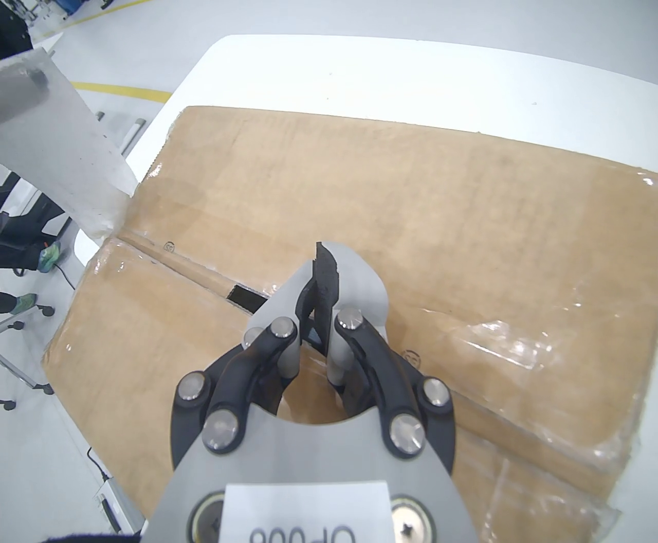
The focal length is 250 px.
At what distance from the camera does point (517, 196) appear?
Roughly 10.2 centimetres.
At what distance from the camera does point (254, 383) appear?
Roughly 6.9 centimetres.
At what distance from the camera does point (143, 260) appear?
Roughly 17.0 centimetres.
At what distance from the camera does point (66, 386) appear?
Roughly 15.4 centimetres.
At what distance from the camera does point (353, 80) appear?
Roughly 36.9 centimetres.
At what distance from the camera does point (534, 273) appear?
Roughly 9.5 centimetres.
